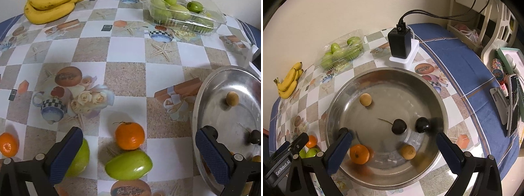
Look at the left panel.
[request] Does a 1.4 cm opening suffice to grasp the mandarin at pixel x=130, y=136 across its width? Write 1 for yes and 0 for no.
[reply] 0
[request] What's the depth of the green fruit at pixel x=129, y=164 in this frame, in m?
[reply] 0.131 m
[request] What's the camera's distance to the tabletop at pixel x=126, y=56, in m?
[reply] 0.232 m
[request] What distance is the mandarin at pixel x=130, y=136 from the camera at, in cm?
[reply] 14.6 cm
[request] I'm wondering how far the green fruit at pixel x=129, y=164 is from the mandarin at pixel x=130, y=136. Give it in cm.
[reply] 3.3 cm
